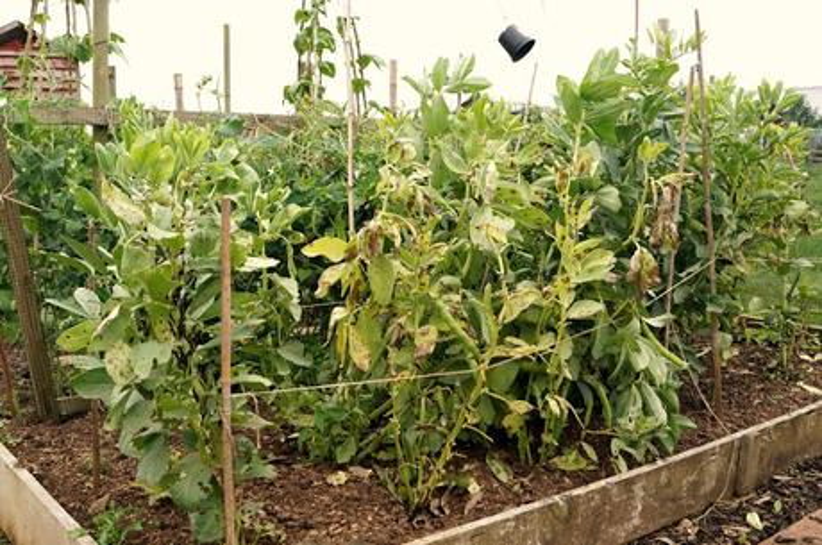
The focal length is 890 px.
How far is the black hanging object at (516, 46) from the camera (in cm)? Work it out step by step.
Edge pixels: (503, 30), (527, 54)
Actual span ≈ 12.7 cm
Span in pixels = √((527 − 503)² + (54 − 30)²) = 34 px
Depth = focal length × actual span ÷ span in pixels = 890 × 12.7 ÷ 34 = 332.4 cm
